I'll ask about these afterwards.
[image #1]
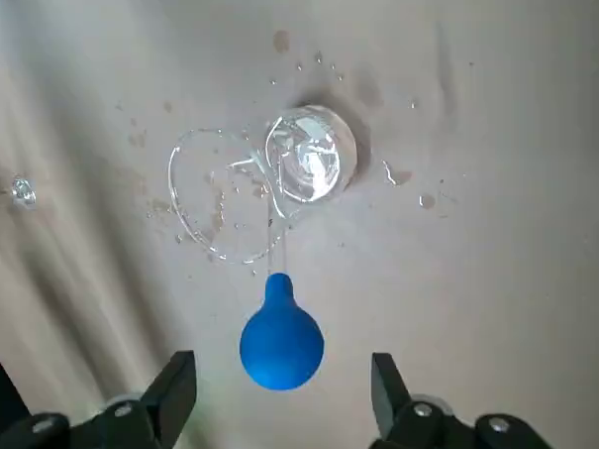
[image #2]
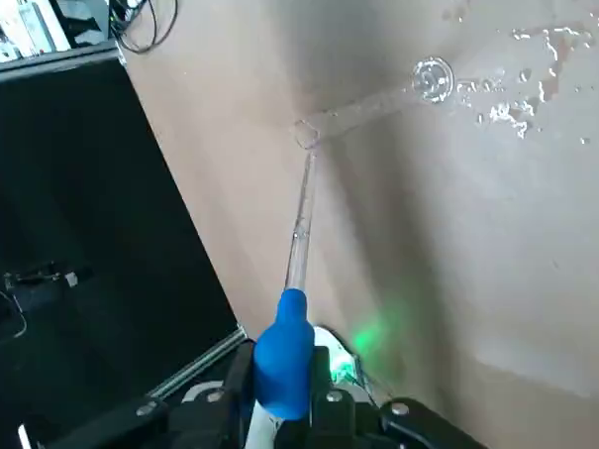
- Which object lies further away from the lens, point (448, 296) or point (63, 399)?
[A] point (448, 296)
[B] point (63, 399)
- [B]
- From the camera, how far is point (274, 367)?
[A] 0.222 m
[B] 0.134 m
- [B]
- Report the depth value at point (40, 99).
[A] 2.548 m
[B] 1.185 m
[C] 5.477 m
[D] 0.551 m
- [B]
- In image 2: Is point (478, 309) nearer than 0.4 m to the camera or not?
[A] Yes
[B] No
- [B]
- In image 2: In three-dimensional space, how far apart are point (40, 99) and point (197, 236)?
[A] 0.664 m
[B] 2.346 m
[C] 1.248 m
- [A]
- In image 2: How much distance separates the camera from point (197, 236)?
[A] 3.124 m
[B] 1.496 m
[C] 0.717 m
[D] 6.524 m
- [B]
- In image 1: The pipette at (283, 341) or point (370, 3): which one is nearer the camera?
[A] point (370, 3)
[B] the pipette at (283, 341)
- [B]
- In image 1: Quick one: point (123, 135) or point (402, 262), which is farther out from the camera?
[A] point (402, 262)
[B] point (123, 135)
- [B]
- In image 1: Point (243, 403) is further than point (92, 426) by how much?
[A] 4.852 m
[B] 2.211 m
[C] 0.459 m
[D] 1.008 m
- [C]
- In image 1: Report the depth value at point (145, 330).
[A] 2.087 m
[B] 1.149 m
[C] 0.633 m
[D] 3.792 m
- [C]
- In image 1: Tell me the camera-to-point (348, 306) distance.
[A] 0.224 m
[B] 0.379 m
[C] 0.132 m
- [B]
